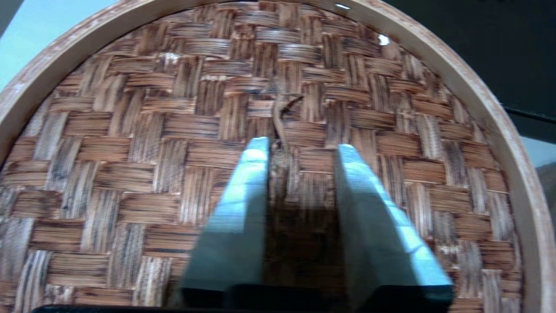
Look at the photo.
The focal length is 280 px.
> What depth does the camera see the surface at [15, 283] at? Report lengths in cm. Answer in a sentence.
The distance between the lens and the surface at [15, 283] is 11.3 cm.
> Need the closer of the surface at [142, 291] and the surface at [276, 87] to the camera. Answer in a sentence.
Between the surface at [142, 291] and the surface at [276, 87], the one closer to the camera is the surface at [142, 291].
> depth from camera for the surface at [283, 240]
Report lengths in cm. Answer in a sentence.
The surface at [283, 240] has a depth from the camera of 11.9 cm.
